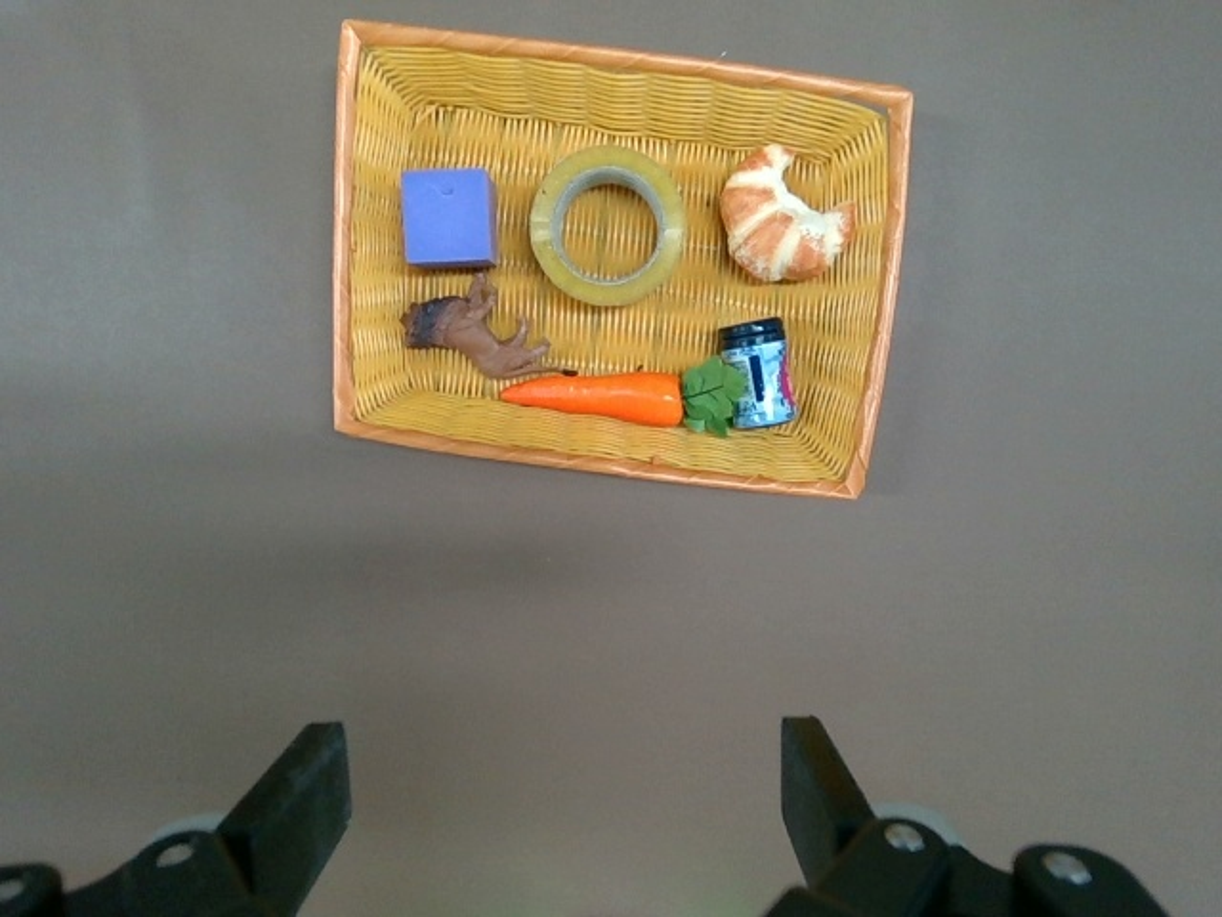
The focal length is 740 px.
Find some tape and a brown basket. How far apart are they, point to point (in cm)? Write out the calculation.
Tape: at (596, 167), depth ≈ 52.6 cm
Brown basket: at (430, 100), depth ≈ 55.1 cm
Gap across the image ≈ 13.9 cm
Depth gap = 55.1 - 52.6 = 2.5 cm
Distance = sqrt(gap across the image^2 + depth gap^2) = sqrt(13.9^2 + 2.5^2) = 14.1 cm
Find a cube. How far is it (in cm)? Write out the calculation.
Pixel: (447, 201)
Edges: (447, 168), (450, 266)
Apparent size = sqrt((450 - 447)^2 + (266 - 168)^2) = 98 px
Physical size ≈ 6.6 cm
Depth = focal length * physical size / apparent size = 740 * 6.6 / 98 = 49.8 cm
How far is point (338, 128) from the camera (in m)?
0.50
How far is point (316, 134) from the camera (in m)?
0.57
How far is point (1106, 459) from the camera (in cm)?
59.9
